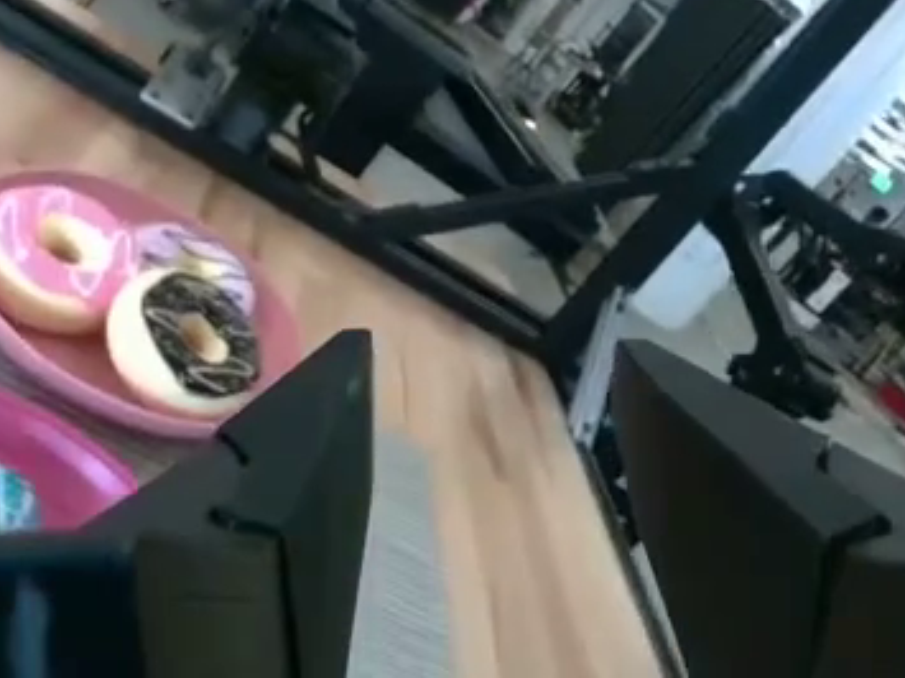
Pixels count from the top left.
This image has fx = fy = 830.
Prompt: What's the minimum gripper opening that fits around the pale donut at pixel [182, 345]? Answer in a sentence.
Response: I'd estimate 3.2 inches.

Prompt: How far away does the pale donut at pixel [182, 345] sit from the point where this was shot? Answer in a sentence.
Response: Its depth is about 15.7 inches.

